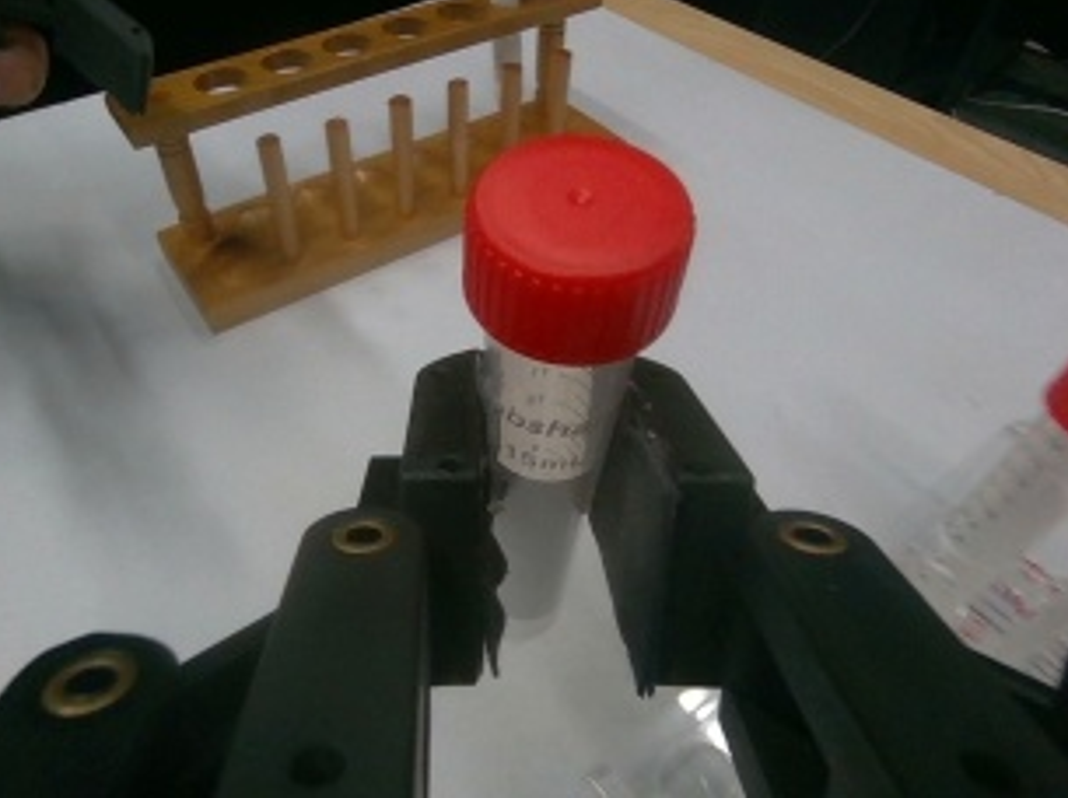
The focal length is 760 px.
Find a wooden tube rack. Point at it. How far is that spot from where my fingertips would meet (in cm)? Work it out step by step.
Where the fingertips would meet: at (528, 421), depth ≈ 11.2 cm
Wooden tube rack: at (264, 250), depth ≈ 35.0 cm
Ahead = object depth − fingertip depth = 35.0 − 11.2 = 23.8 cm
Right of the fingertips ≈ -10.2 cm
Down from the fingertips ≈ -6.5 cm
Straight-line distance = √(ahead² + right² + down²) = √(23.8² + (-10.2)² + (-6.5)²) = 26.7 cm
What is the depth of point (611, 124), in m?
0.456
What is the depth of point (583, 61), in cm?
51.2
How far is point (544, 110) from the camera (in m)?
0.409
